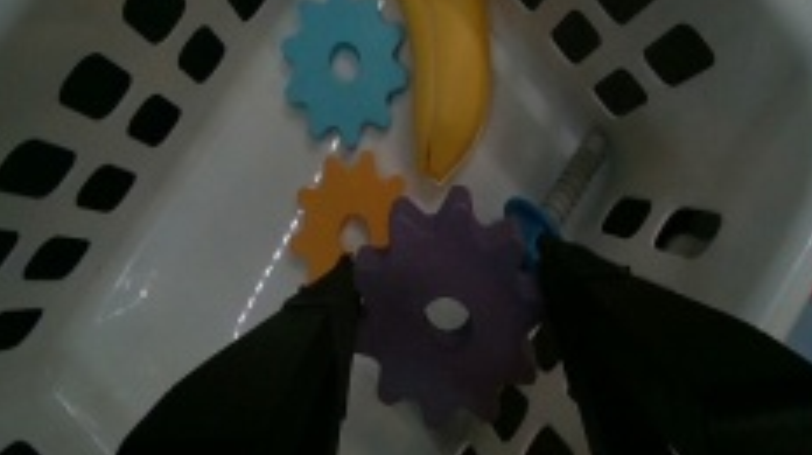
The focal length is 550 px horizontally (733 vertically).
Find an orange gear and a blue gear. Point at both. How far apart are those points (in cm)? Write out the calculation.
Orange gear: pixel (344, 194), depth ~ 23.2 cm
Blue gear: pixel (348, 26), depth ~ 23.7 cm
Difference across the image ~ 5.4 cm
Depth difference = 23.7 - 23.2 = 0.5 cm
Total distance = sqrt(difference across the image**2 + depth difference**2) = sqrt(5.4**2 + 0.5**2) = 5.4 cm
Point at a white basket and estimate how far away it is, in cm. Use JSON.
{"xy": [145, 180], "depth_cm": 21.6}
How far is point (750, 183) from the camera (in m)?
0.167
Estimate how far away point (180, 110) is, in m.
0.216
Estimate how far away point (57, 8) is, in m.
0.139
